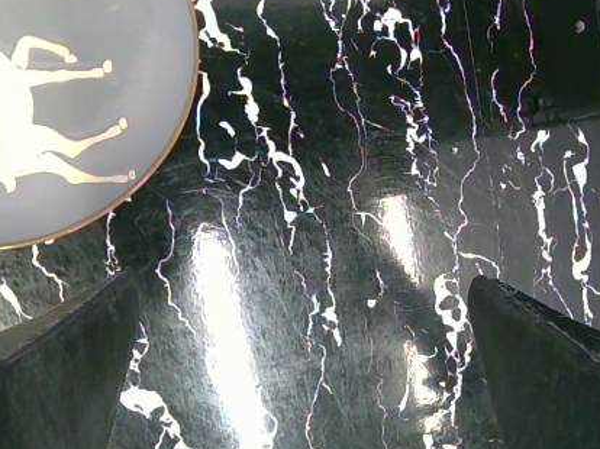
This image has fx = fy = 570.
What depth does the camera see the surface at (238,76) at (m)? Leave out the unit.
0.351

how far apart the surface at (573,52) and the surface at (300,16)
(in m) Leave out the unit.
0.191

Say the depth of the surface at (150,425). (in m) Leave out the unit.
0.334

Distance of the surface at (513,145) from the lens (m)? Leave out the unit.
0.424

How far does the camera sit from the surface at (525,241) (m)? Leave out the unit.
0.428

